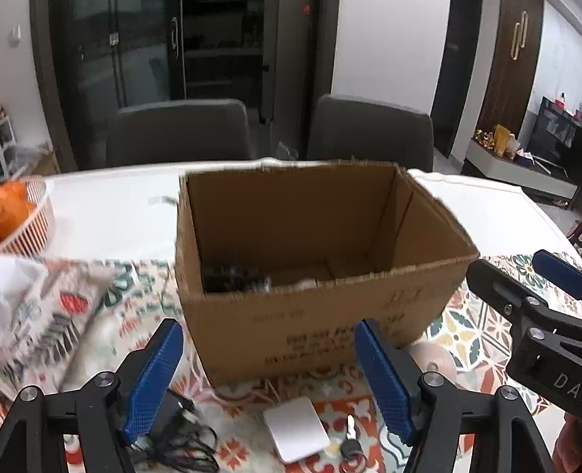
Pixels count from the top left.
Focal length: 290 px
Question: Does the spot at x=270, y=456 lie beyond 0.47 m of the camera?
Answer: No.

Question: Does the spot at x=405, y=309 lie beyond 0.4 m of the camera?
Answer: No.

Question: Does the spot at x=123, y=254 lie beyond 0.69 m of the camera?
Answer: No.

Question: Does the spot at x=56, y=193 lie beyond 0.23 m of the camera?
Answer: Yes.

